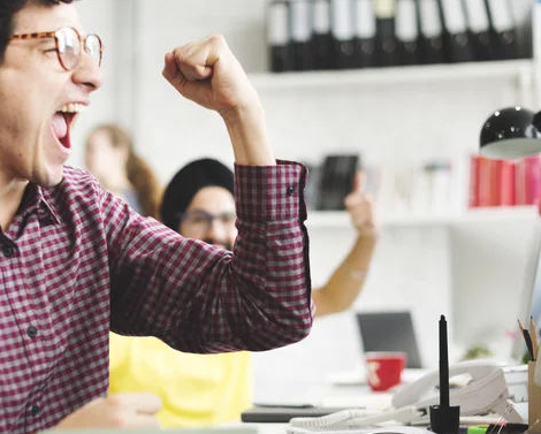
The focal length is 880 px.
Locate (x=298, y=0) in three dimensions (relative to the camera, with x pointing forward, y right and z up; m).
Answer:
(3.91, 0.12, 0.96)

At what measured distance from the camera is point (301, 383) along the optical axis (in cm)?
397

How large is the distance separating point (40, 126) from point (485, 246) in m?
3.04

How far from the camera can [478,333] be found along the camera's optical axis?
3.85 m

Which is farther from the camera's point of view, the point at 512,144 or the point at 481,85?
the point at 481,85

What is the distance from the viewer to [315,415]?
4.70ft

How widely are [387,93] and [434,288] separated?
0.91 m

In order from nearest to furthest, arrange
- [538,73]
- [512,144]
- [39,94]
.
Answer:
[39,94]
[512,144]
[538,73]

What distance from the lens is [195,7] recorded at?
4.28 metres

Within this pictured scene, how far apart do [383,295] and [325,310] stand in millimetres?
1354

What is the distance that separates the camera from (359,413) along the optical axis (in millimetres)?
1322

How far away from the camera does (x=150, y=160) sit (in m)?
4.22

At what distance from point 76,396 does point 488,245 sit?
3001 millimetres

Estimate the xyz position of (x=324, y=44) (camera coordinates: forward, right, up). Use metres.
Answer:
(3.90, 0.24, 0.76)

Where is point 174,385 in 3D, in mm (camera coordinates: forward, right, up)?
(1845, -203, -355)

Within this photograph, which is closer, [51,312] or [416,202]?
[51,312]

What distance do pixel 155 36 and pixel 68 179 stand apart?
3090mm

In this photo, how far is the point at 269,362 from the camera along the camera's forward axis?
4.01 metres

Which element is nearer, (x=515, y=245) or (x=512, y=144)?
(x=512, y=144)

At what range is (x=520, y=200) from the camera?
12.1 feet

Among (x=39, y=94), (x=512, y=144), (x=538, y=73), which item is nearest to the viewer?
(x=39, y=94)

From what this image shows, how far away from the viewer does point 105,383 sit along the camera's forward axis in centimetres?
124

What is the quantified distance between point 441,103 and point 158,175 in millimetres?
1356
